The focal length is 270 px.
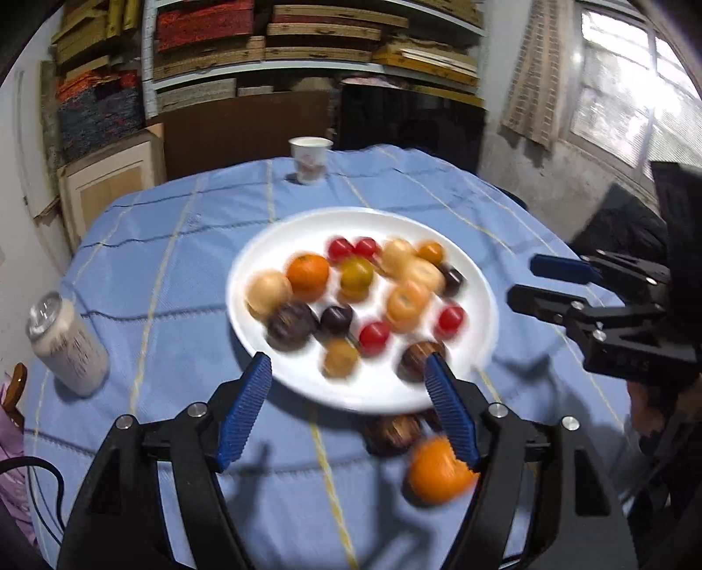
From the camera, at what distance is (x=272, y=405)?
0.617 feet

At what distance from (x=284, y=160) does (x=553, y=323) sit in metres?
0.621

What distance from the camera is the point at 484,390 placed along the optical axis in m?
0.206

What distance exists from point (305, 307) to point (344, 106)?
121.5 cm

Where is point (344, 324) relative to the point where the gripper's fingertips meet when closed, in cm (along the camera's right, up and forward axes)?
(-0.2, 0.6, 8.5)

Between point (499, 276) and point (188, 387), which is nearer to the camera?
point (188, 387)

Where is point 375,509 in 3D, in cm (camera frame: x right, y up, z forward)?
(1.9, -14.7, 13.5)

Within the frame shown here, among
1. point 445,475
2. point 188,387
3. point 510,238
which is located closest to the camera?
point 445,475

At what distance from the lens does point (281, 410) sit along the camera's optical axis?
0.612 ft

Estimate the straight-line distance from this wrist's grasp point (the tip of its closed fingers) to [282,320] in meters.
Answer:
0.095

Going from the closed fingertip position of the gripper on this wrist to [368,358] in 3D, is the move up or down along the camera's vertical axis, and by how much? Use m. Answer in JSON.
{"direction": "down", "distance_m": 0.022}

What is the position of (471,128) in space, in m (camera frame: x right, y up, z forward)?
(0.781, 1.011, 1.348)

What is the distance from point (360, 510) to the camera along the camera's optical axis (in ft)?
0.441

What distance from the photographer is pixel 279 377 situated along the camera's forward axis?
16.7 cm

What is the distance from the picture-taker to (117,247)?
1.008 feet

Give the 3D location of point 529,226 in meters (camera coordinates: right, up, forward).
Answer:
(0.353, 0.123, 0.427)

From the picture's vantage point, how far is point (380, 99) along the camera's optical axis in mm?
1079

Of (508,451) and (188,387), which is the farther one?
(188,387)

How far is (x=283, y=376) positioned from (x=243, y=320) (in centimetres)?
6.7

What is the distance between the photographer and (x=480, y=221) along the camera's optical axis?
0.400 m

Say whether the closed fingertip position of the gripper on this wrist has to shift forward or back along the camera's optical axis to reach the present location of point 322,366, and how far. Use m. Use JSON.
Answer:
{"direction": "forward", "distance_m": 0.077}

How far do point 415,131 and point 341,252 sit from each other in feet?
4.337

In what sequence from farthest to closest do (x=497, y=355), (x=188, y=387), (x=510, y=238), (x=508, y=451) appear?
(x=510, y=238) → (x=497, y=355) → (x=188, y=387) → (x=508, y=451)

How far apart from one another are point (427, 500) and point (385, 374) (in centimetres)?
10.6

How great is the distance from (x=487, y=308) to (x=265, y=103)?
1.276m

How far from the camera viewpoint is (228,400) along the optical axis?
0.256 feet

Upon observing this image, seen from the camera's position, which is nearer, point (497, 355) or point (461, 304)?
point (497, 355)
